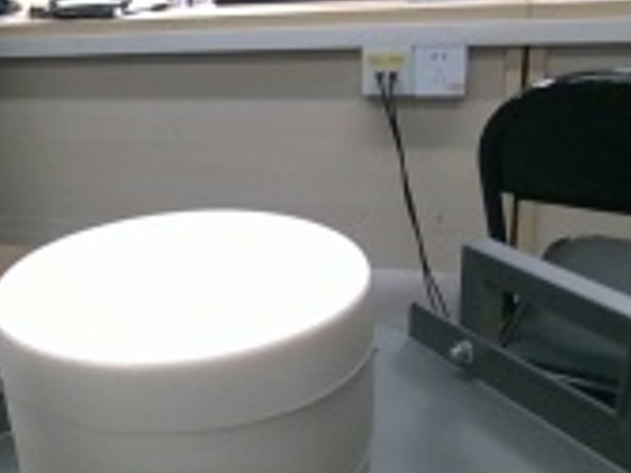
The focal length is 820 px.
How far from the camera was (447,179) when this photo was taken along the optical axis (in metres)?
1.531

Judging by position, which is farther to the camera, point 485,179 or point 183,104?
point 183,104

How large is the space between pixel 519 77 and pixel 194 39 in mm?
565

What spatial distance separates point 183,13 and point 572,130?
903 millimetres

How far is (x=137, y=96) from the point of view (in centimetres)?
158.5

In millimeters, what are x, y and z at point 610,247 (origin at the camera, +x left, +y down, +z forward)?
(-422, 15, 1330)

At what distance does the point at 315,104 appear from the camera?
5.020 ft

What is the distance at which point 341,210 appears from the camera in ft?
5.248

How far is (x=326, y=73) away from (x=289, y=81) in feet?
0.231

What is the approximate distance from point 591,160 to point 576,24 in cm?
55.8

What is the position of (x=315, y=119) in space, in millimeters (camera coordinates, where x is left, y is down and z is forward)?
(6, -215, 1541)

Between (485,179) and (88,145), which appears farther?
(88,145)

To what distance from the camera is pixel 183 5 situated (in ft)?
5.346

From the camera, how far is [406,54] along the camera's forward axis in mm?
1454

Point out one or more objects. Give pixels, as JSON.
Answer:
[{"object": "flat-lid jar", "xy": [179, 414]}]

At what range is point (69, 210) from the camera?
1708 mm

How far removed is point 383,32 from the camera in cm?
144.5

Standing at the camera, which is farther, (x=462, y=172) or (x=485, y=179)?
(x=462, y=172)
